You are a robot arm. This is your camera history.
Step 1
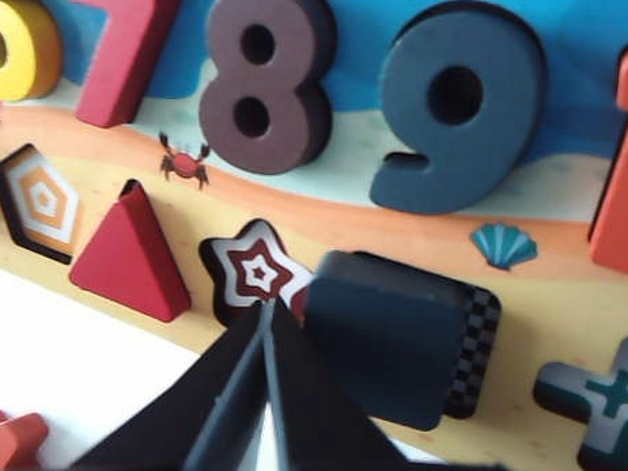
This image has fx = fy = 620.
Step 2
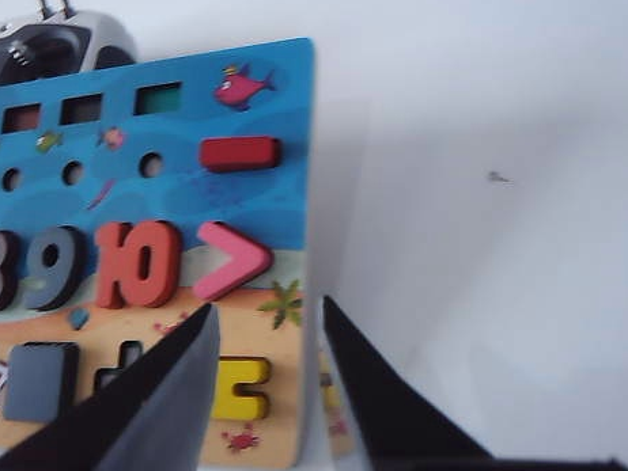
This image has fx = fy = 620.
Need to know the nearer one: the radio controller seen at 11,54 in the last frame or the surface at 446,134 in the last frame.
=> surface at 446,134 in the last frame
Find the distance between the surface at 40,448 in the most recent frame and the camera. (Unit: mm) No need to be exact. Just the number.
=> 65
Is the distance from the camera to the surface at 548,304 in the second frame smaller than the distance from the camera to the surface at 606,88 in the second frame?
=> Yes
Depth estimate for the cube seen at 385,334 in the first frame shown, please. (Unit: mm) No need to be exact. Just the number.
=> 130
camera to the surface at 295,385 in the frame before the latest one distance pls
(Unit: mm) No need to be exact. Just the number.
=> 85
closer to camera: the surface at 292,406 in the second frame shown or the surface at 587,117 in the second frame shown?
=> surface at 292,406 in the second frame shown
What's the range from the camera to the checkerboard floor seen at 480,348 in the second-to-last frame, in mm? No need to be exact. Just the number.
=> 140
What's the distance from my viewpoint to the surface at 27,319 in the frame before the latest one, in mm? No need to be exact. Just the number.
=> 202
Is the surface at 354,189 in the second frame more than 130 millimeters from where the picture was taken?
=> Yes
